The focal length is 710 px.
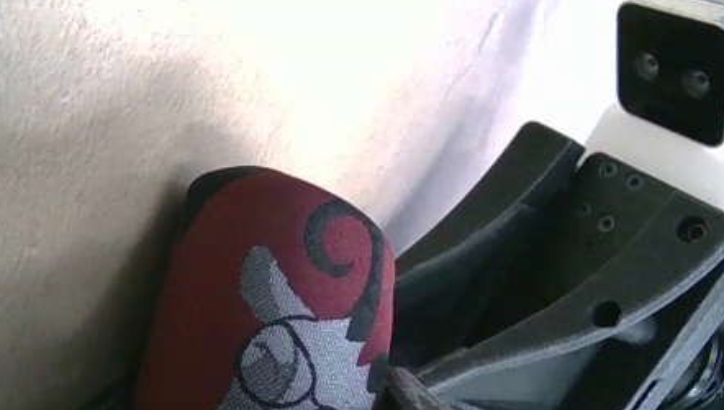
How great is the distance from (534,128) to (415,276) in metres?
0.07

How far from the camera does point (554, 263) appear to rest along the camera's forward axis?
231 millimetres

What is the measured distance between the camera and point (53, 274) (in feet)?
0.35

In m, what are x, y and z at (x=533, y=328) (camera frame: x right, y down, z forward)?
(0.045, 0.033, 0.191)

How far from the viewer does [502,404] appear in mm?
195

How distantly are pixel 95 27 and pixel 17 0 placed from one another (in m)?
0.01

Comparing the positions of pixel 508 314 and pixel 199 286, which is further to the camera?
pixel 508 314

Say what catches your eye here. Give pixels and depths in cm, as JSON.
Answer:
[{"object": "roll", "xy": [256, 358], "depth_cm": 10.9}]

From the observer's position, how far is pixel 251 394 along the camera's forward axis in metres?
0.11

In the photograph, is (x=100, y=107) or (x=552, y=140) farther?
(x=552, y=140)

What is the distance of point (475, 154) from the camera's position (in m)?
0.31

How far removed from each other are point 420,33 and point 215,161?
0.09 metres

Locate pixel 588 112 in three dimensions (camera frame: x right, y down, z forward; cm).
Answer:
(16.8, -6.8, 54.8)

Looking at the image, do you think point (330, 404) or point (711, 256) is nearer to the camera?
point (330, 404)

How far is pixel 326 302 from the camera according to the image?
0.12 m

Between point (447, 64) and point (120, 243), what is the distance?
14.1 cm

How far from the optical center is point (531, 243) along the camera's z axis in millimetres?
238

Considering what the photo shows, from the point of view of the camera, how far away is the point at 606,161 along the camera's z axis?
0.764ft
